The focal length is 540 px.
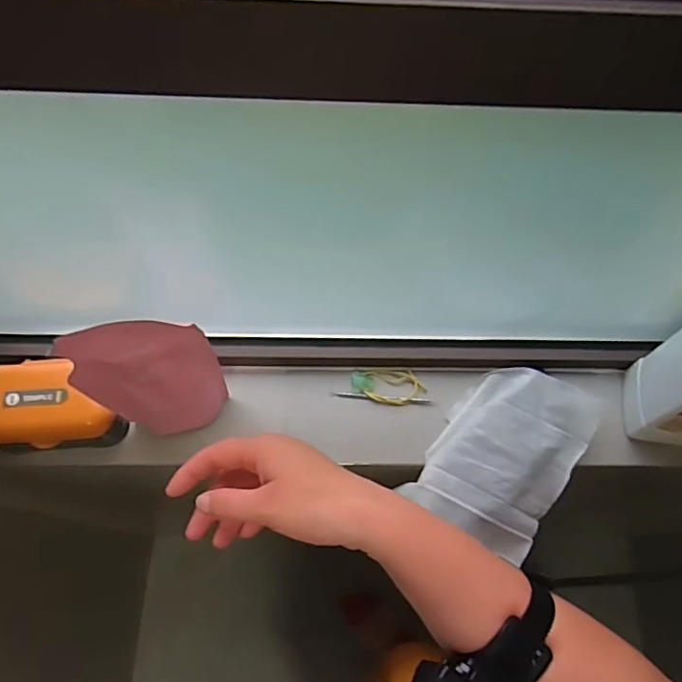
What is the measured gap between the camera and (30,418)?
52.9 cm

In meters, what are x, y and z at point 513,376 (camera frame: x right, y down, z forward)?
(0.184, 0.040, 0.557)

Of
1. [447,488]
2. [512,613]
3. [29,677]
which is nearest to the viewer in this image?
[512,613]

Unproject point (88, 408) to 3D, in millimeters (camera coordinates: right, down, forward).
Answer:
(-236, 67, 536)

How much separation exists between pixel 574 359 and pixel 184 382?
42.9 cm

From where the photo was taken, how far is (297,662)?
1.29m

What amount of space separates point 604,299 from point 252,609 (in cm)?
118.9

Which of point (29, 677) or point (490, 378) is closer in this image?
point (490, 378)

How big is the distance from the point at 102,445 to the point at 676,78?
59.8 cm

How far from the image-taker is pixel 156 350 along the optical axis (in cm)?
45.5

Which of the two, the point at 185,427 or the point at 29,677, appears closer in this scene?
the point at 185,427

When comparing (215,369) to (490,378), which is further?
(490,378)

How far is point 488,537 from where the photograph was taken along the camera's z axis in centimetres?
50.6

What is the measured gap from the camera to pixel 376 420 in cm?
55.8

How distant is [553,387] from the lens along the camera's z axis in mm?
542

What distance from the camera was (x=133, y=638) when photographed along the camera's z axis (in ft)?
4.17

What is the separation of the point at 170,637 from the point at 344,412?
1144 mm

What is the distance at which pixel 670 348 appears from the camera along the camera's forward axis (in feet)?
1.60

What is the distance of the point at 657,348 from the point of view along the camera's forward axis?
1.681ft

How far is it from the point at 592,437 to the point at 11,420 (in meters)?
0.56

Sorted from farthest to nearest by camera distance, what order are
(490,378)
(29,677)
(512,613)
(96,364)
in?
(29,677) > (490,378) > (96,364) > (512,613)

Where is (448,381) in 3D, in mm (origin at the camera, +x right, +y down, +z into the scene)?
(117, 46, 574)

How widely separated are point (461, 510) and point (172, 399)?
0.952 feet
